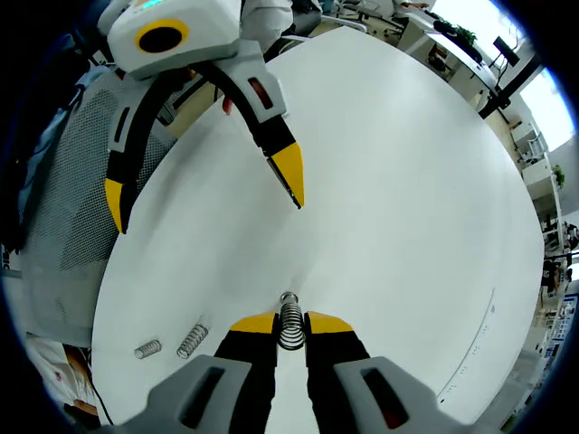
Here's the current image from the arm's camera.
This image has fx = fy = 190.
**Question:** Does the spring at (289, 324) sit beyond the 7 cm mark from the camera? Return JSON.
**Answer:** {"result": true}

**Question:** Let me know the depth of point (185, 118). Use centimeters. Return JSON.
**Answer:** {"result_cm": 106.2}

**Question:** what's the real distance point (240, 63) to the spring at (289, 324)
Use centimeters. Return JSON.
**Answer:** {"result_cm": 16.9}

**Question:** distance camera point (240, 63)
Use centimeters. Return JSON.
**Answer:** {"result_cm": 8.9}

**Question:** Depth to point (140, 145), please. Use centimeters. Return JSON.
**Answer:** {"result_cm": 10.2}

